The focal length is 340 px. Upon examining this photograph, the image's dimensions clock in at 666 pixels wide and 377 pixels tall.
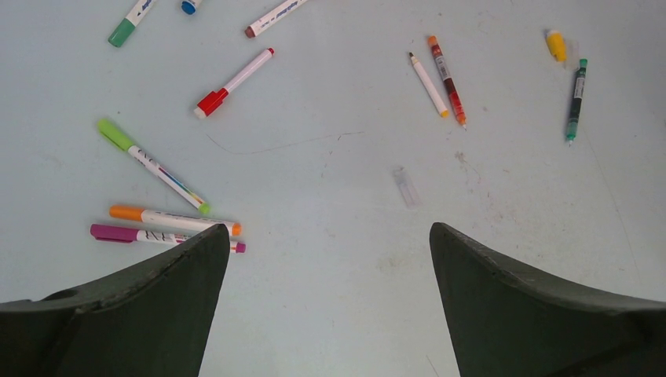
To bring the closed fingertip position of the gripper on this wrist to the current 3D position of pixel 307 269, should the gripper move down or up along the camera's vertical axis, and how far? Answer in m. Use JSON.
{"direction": "down", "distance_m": 0.061}

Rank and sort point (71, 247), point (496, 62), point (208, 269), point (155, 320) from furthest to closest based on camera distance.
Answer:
point (496, 62), point (71, 247), point (208, 269), point (155, 320)

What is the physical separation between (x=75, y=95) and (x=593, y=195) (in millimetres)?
579

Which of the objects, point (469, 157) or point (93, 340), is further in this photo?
point (469, 157)

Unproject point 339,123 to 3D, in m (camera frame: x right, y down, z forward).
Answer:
(0.005, -0.072, 0.372)

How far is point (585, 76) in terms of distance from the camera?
1.388 ft

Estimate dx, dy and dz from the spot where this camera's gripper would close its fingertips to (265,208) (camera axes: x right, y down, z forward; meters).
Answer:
(-0.069, 0.002, 0.192)

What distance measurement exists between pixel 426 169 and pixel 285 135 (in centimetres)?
15.8

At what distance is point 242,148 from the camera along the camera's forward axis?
1.159 feet

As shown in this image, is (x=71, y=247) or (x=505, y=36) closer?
(x=71, y=247)

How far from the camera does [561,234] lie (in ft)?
1.218

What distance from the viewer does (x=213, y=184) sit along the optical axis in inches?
13.43

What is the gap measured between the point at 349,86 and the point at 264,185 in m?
0.148

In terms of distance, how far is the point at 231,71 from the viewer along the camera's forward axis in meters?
0.371

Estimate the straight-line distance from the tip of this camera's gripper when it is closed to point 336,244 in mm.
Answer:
196

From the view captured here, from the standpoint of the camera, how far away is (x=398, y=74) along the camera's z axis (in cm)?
39.4

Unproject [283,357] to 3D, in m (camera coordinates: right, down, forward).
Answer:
(-0.048, 0.157, 0.313)

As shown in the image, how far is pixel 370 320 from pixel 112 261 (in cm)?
25.1

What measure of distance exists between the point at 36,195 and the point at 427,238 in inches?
15.24

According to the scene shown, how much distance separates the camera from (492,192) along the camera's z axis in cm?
37.4

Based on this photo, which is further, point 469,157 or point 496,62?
point 496,62

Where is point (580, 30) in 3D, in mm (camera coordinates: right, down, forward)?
(322, -209, 439)

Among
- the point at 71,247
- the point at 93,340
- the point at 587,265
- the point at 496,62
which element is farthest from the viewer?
the point at 496,62

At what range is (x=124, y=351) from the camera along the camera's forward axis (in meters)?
0.074

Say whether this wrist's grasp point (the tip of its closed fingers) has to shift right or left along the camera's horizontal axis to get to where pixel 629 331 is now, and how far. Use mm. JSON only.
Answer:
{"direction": "right", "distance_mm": 46}

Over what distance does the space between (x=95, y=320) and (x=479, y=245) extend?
10.5 cm

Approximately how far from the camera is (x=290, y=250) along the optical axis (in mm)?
335
